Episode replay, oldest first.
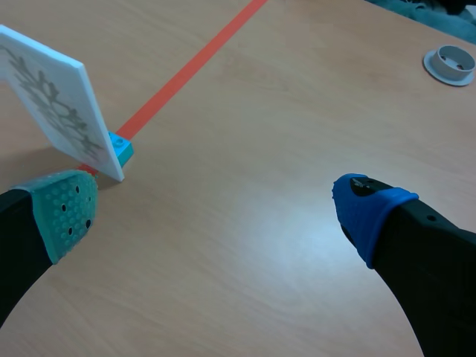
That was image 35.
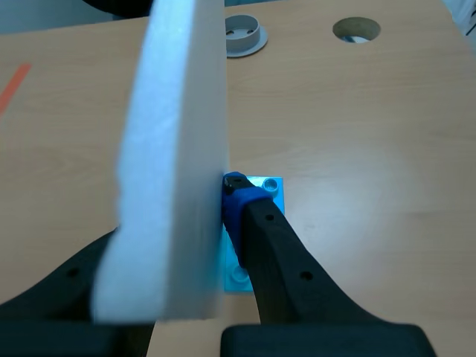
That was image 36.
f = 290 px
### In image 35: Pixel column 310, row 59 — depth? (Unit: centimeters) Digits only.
43.7

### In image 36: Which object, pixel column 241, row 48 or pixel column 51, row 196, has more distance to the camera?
pixel column 241, row 48

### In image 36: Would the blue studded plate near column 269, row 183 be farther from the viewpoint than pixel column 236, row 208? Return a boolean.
true

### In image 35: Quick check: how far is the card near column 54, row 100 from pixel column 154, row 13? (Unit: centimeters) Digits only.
30.7

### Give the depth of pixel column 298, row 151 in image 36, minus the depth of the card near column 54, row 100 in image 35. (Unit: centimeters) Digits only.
6.4

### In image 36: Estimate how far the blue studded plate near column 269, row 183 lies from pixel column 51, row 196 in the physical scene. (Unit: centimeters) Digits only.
22.3

